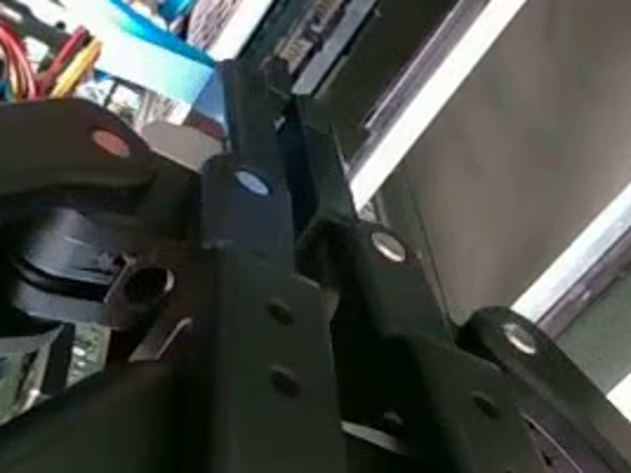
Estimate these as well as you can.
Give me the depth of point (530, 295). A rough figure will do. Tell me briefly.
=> Maybe 198 millimetres.
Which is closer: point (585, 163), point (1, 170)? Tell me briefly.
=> The closer one is point (1, 170).
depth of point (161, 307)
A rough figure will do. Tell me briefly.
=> Around 103 millimetres.
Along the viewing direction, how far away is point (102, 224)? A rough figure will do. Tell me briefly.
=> Maybe 107 millimetres.
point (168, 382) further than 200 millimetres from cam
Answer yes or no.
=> no
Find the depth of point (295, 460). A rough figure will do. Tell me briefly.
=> Depth: 76 millimetres.
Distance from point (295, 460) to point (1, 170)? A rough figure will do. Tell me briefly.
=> Somewhere around 44 millimetres.
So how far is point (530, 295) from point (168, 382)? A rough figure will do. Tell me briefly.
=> roughly 125 millimetres
